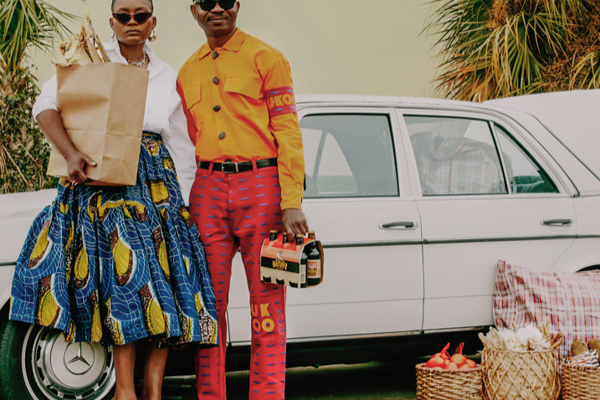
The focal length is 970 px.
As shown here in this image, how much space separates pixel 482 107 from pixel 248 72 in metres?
1.72

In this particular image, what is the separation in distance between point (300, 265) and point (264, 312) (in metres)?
0.45

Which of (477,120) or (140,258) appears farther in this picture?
(477,120)

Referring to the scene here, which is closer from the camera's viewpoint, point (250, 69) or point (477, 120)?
point (250, 69)

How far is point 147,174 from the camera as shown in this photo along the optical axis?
416 cm

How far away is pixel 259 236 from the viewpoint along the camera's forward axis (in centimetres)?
426

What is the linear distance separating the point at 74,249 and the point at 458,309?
209 cm

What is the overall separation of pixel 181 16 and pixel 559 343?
649 centimetres

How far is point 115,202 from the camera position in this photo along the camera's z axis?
409 centimetres

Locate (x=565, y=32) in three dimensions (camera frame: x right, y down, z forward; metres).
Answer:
(2.21, -1.41, 8.32)

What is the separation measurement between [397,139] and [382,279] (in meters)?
0.75

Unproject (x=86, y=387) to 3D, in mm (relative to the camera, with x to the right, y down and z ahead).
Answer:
(-956, 839, 4319)

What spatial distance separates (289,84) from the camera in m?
4.34

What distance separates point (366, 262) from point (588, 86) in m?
3.87

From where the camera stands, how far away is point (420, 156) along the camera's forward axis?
5202mm

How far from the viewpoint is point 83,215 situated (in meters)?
4.10

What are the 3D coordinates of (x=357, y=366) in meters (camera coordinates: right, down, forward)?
(0.37, 1.07, 6.35)

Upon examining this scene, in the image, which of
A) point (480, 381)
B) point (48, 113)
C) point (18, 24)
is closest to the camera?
point (48, 113)

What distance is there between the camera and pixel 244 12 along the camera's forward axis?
10.5m

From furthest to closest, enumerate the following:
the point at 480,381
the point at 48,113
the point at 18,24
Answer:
the point at 18,24 → the point at 480,381 → the point at 48,113

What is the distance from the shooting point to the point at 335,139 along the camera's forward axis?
5013 mm

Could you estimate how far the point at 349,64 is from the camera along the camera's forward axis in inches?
417
